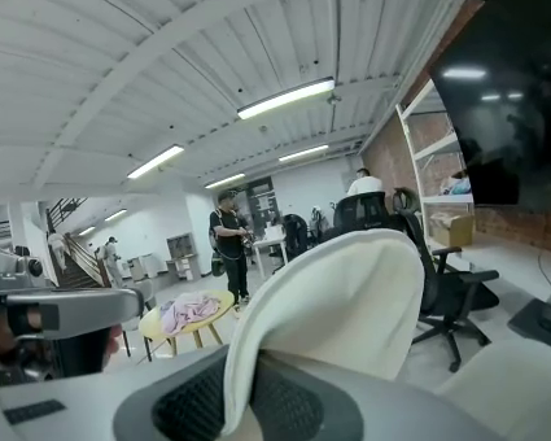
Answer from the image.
the spot at column 418, row 343 camera distance: 114 cm
the spot at column 259, row 276 vs the spot at column 237, row 179 nearer: the spot at column 259, row 276
line length the spot at column 236, row 86 to the spot at column 270, row 153: 266 cm
lens-to-spot at column 270, row 153 distance: 495 cm
distance camera to the spot at column 153, row 148: 303 cm
